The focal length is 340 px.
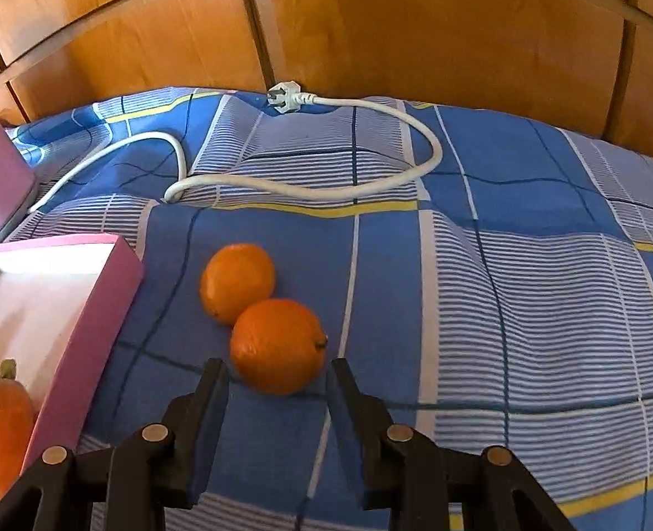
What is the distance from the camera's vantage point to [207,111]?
0.935 feet

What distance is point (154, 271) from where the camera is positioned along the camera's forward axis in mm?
180

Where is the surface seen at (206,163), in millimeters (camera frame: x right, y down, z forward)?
(-91, -81, 246)

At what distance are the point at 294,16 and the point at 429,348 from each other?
0.293 meters

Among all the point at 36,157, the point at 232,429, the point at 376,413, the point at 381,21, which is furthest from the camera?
the point at 36,157

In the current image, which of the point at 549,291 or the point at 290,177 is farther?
the point at 290,177

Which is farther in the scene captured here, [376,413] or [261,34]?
[261,34]

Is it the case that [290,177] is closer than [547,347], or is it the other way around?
[547,347]

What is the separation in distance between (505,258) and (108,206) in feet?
0.842

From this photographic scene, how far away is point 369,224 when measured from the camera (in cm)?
19.2

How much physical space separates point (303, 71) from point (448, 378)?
295 millimetres

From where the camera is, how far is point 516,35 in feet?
0.758

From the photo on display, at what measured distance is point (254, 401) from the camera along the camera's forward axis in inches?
5.28

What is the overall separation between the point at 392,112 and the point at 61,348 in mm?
286

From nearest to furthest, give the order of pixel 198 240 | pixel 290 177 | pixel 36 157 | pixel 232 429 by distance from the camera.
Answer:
pixel 232 429 → pixel 198 240 → pixel 290 177 → pixel 36 157

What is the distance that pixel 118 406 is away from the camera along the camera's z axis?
0.129m

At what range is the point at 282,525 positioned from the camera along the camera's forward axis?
100 millimetres

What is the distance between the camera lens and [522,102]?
282 mm

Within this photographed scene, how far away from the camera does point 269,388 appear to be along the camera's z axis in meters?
0.125

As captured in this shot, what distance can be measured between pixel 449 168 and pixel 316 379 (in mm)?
168

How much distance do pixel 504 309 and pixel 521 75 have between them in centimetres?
25.7

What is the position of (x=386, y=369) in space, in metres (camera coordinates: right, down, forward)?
(0.027, 0.044, 0.141)

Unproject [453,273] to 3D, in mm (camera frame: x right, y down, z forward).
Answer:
(66, 4, 169)
